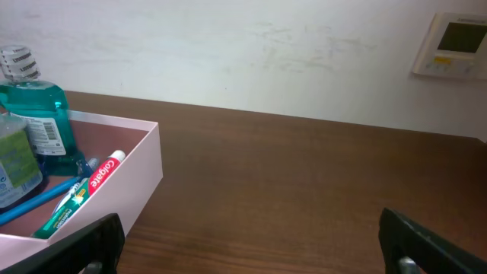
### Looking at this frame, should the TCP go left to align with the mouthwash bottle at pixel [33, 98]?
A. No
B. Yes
B

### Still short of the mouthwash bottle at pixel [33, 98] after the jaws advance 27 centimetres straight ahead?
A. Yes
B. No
B

